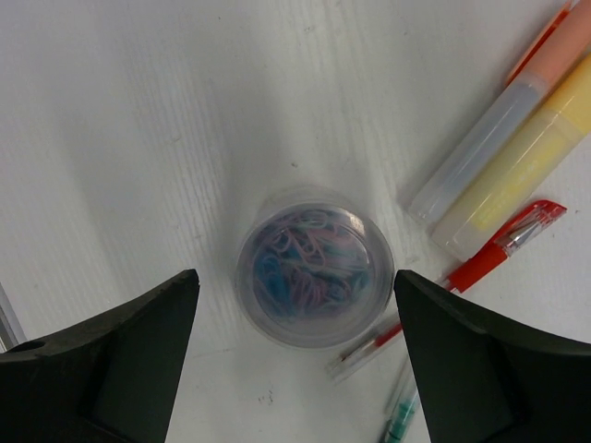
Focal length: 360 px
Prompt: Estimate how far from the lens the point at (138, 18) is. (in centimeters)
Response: 16.2 centimeters

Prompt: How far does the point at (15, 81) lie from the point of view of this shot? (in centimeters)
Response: 16.6 centimeters

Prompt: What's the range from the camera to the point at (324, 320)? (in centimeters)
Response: 14.3 centimeters

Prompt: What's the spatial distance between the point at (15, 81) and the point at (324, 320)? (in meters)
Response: 0.177 meters

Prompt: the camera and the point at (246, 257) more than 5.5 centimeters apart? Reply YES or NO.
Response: YES

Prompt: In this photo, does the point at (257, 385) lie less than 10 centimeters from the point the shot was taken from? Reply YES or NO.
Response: NO

